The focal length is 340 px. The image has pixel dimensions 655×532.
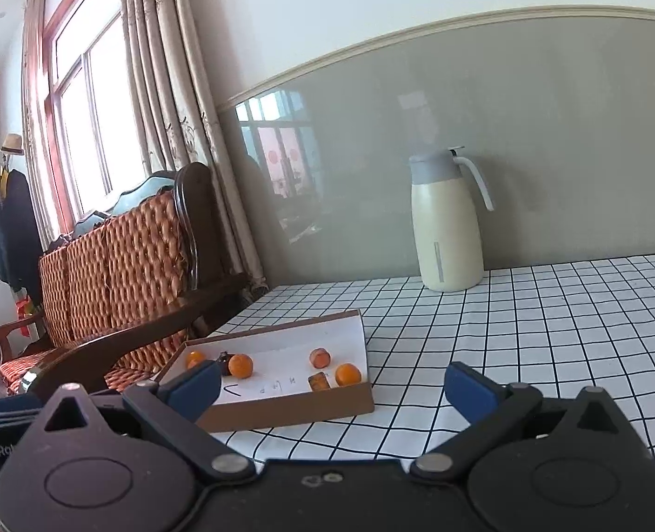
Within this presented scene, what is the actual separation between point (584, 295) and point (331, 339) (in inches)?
17.93

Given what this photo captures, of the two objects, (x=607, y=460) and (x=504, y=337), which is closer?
(x=607, y=460)

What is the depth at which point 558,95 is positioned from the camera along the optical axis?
1.794 ft

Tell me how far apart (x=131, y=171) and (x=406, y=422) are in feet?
4.88

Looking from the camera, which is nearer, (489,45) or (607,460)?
(607,460)

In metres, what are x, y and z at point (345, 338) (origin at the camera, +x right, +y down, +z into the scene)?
(0.030, 0.121, 0.570)

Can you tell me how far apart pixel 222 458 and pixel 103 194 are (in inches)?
72.94

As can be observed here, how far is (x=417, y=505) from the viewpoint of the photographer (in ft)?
0.15

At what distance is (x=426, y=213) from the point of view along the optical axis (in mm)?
638

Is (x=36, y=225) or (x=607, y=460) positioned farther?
(x=36, y=225)

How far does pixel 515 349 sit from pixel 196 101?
39.24 inches

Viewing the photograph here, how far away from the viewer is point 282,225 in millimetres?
953

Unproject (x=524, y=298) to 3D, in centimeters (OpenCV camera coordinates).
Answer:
(34.5, 5.4, 54.2)

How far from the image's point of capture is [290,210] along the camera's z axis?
3.040 ft

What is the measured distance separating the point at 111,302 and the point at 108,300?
35 mm

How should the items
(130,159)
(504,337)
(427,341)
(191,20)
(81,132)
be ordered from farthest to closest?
(81,132), (130,159), (191,20), (427,341), (504,337)

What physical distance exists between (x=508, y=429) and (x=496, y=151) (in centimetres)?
72.6

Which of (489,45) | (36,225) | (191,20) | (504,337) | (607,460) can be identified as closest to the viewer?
(607,460)

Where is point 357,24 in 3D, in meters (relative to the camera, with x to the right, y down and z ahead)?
(0.071, -0.589, 0.698)

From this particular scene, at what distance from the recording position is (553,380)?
0.33m

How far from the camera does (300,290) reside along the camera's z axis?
89.4cm

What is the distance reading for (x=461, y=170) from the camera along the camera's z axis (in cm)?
65.5

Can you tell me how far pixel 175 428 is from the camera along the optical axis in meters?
0.07
